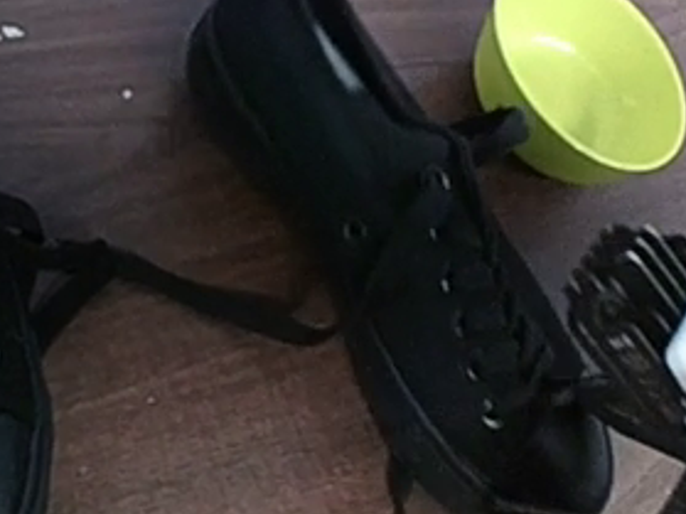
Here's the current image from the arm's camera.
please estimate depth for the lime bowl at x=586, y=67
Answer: Depth: 0.412 meters.
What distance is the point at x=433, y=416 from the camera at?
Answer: 0.287 meters, roughly.
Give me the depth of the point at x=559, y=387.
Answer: Roughly 0.306 meters from the viewpoint.
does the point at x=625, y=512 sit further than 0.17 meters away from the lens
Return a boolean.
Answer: true
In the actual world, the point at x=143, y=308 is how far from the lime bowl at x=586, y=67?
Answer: About 0.260 meters, straight-line.
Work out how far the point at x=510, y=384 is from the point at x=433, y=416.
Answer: The distance is about 0.030 meters.
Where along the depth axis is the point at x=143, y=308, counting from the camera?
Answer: 0.292 meters from the camera.
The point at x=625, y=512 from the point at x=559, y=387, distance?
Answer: They're about 0.088 meters apart.
